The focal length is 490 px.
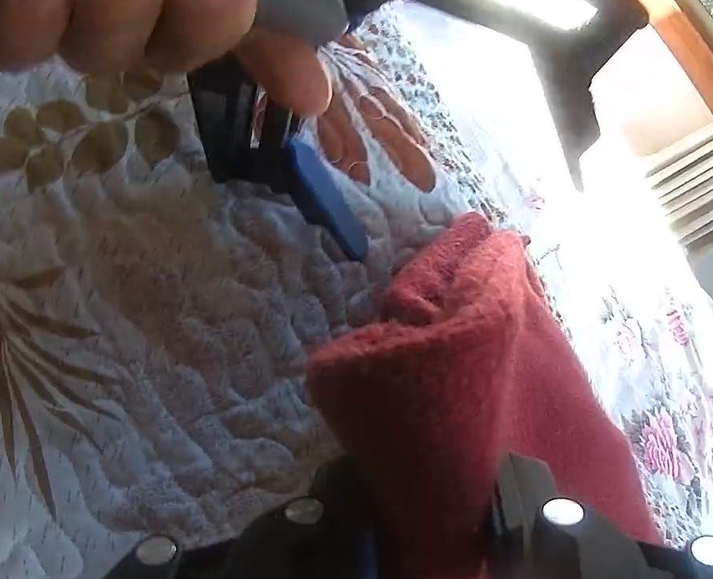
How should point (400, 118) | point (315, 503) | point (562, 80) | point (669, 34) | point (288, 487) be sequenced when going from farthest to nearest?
point (669, 34) > point (400, 118) > point (288, 487) > point (562, 80) > point (315, 503)

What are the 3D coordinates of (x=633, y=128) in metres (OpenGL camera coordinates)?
(1.004, 0.615, -1.538)

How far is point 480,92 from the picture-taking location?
836 millimetres

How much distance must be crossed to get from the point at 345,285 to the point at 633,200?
1.00 meters

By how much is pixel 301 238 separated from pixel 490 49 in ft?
3.03

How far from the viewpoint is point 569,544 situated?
0.210 feet

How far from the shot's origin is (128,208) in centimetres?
19.6

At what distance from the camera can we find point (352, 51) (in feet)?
0.94

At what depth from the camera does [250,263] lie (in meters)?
0.22

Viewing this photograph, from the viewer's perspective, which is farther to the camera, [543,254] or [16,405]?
[543,254]

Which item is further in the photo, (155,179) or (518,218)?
(518,218)

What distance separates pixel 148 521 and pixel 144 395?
49 mm

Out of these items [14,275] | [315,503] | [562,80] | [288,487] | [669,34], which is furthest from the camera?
[669,34]

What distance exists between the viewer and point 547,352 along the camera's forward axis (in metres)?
0.21

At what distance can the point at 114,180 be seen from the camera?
0.20 meters

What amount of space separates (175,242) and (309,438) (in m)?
0.10

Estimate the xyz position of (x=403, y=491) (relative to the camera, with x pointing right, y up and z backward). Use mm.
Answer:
(8, -36, -81)

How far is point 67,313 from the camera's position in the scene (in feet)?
0.56

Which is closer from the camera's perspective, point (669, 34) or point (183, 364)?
point (183, 364)

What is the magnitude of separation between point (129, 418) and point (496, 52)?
105.3 cm

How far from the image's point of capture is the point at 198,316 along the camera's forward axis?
0.665 feet

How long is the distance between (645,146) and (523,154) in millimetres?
1084

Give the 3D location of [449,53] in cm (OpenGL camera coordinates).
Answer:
(16.2, 44.9, -84.1)
